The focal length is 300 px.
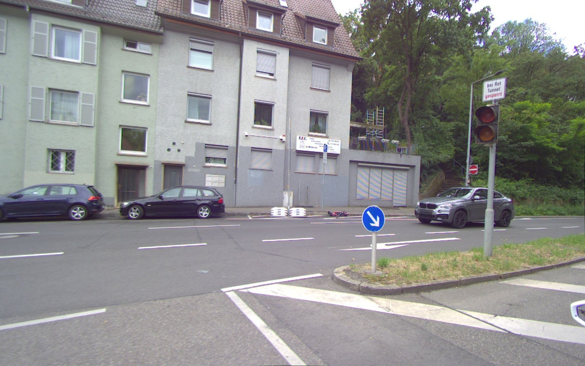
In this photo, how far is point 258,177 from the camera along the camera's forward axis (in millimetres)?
18264

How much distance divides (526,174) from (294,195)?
74.4 feet

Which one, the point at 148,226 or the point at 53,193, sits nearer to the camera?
the point at 148,226

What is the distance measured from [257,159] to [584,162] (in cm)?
3379

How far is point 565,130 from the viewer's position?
85.0 feet

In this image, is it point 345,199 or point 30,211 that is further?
point 345,199

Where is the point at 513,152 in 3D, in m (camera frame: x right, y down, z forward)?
(17.84, -2.56, 24.51)

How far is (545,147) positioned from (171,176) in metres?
28.6

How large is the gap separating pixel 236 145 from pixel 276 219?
7078 millimetres

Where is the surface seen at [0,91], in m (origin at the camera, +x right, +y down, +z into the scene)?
(-14.00, -4.29, 14.28)

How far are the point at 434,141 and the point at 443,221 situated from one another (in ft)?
51.7

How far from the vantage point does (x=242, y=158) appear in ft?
58.5

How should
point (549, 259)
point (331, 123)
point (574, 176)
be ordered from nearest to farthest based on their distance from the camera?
1. point (549, 259)
2. point (331, 123)
3. point (574, 176)

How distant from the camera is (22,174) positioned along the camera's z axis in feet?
47.2

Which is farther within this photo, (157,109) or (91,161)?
(157,109)

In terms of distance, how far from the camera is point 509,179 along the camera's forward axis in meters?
25.0

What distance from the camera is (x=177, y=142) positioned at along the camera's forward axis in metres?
17.0

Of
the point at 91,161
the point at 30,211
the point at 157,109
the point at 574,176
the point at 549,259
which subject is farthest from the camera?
the point at 574,176

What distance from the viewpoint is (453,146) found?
3028cm

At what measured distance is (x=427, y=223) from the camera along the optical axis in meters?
12.6

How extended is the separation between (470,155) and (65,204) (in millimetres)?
27178

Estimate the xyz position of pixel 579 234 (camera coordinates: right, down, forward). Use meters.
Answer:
(8.81, 1.47, 9.29)

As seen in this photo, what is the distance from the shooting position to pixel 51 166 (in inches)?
585
